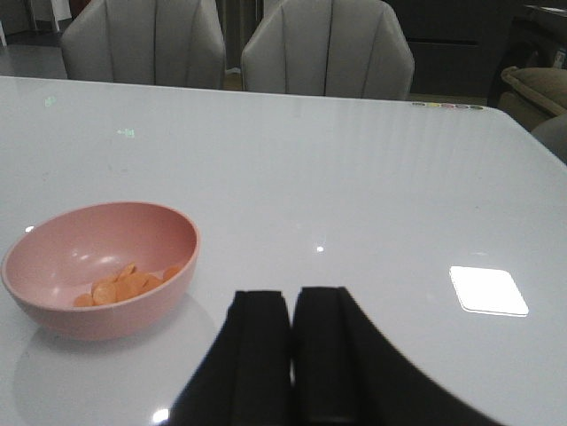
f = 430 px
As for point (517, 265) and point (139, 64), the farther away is point (139, 64).
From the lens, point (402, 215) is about 493 millimeters away.
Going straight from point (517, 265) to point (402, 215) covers 124 millimeters.
